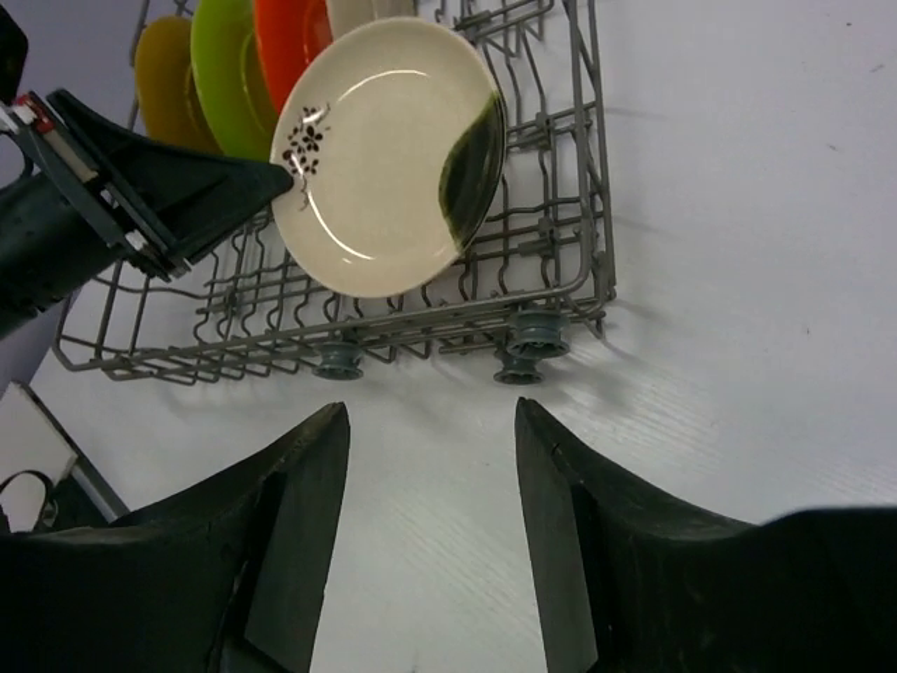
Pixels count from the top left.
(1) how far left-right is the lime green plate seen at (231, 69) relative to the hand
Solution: Left by 14.7 centimeters
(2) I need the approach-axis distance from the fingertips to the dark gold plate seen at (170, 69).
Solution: 33.7 centimeters
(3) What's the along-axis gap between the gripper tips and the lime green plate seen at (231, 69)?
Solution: 31.3 centimeters
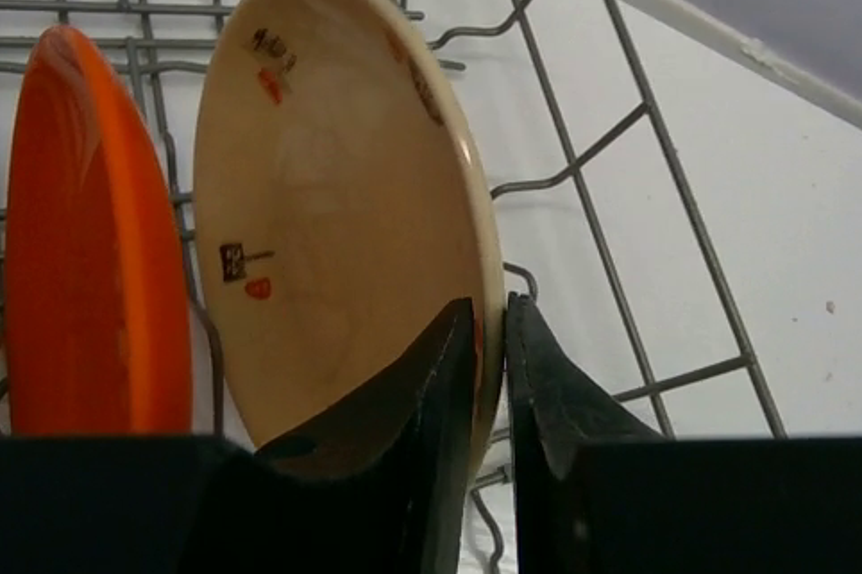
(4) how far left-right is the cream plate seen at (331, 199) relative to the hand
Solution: Left by 4.6 centimeters
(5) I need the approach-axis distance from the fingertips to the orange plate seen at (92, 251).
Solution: 2.4 centimeters
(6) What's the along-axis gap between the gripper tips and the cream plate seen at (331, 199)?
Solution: 5.1 centimeters
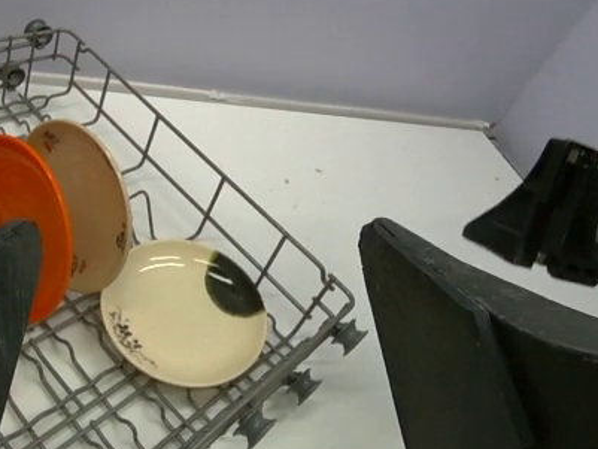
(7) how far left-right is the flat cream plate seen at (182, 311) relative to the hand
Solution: Left by 3.1 centimeters
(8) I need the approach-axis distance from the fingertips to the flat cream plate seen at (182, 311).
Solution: 14.9 centimeters
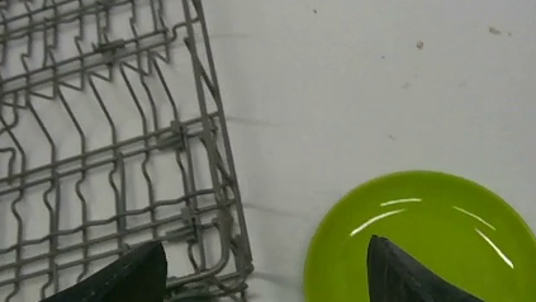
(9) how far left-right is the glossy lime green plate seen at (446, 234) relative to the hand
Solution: Right by 11.6 centimeters
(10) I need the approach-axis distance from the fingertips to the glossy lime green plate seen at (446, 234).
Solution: 11.1 centimeters
